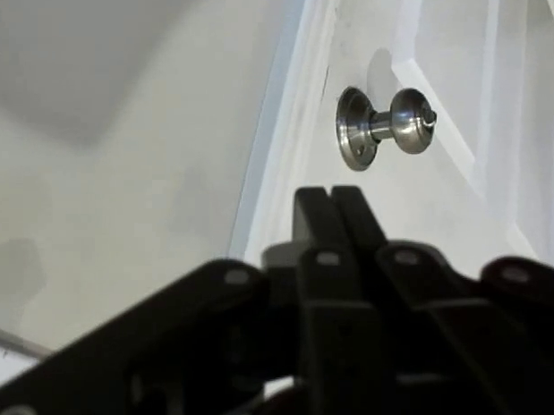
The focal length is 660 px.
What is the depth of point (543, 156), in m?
1.136
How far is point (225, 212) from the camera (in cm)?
38.9
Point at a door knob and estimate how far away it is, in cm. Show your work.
Position in the image: (412, 120)
Endpoints: (336, 129), (434, 129)
Apparent size = 434 - 336 = 98 px
Physical size ≈ 7.8 cm
Depth = focal length × physical size / apparent size = 660 × 7.8 / 98 = 52.5 cm
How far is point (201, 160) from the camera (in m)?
0.375
